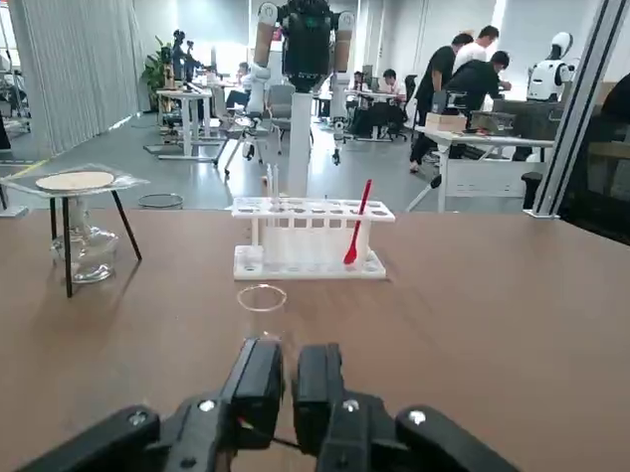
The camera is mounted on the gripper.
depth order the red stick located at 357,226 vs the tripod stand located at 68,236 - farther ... the red stick
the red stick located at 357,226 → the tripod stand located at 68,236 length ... 35.9 centimeters
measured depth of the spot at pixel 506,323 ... 47.8 centimeters
